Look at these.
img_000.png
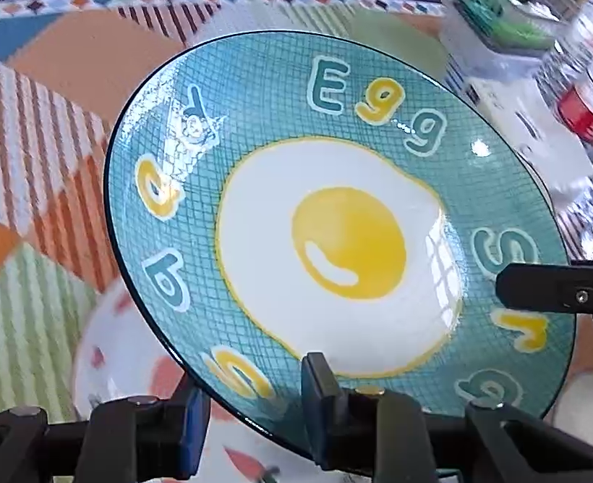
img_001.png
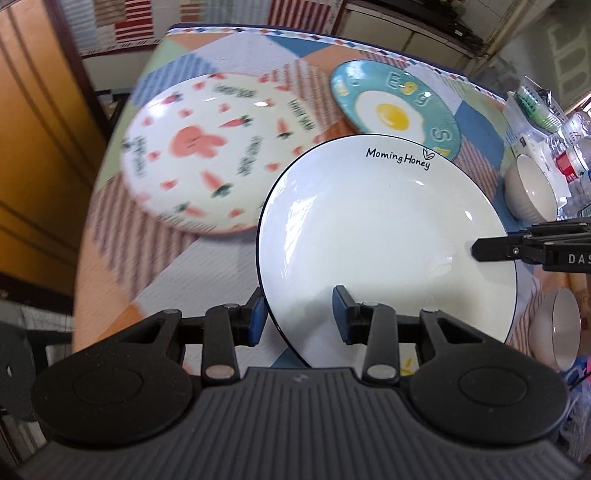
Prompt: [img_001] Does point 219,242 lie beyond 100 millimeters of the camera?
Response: Yes.

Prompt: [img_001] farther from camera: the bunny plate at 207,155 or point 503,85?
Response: Point 503,85.

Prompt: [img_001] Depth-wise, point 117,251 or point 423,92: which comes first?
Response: Point 117,251.

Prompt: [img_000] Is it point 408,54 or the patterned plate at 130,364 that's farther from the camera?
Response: Point 408,54.

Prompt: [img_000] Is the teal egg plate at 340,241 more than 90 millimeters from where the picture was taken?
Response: Yes.

